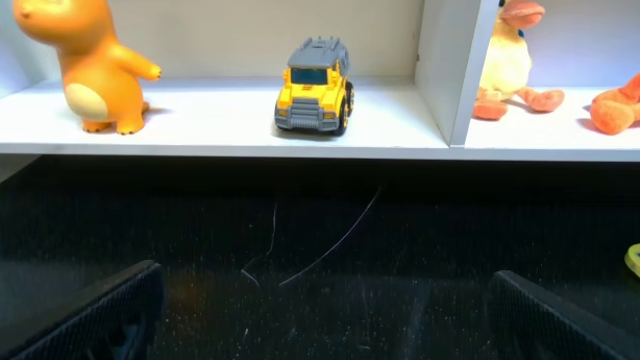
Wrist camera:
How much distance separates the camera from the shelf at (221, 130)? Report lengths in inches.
12.8 in
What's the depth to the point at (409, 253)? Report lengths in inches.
12.4 in
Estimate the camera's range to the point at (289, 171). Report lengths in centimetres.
43.3 cm
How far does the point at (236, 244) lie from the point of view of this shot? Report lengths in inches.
12.8 in
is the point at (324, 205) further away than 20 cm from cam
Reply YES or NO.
YES
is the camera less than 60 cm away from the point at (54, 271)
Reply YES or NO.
YES
